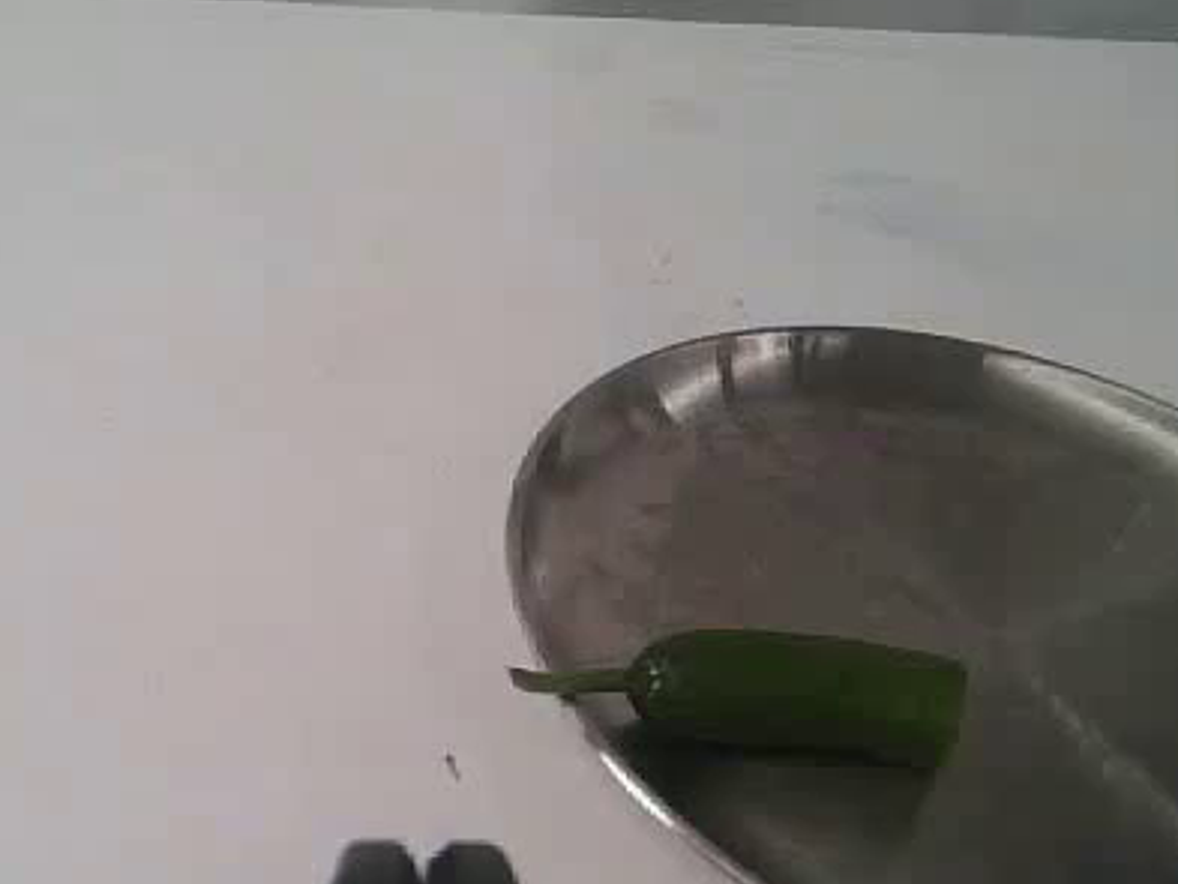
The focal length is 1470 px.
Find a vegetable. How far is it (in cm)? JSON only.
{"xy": [795, 690], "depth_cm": 32.4}
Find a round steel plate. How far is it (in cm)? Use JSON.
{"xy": [1128, 567], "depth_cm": 40.8}
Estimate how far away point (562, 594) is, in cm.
36.8
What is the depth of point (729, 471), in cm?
42.3
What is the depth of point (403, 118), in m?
0.612
